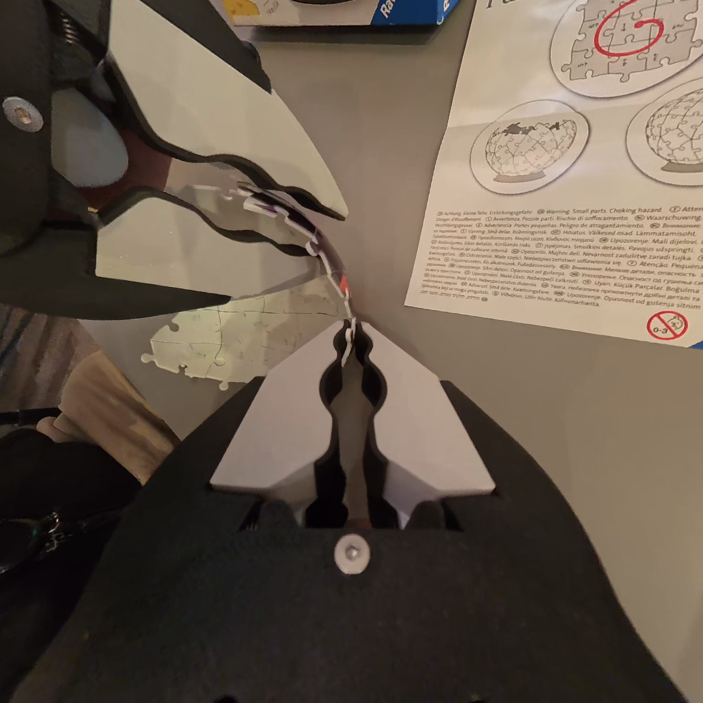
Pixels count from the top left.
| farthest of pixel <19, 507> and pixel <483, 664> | pixel <19, 507> |
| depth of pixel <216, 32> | 81 mm |
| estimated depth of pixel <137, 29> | 72 mm |
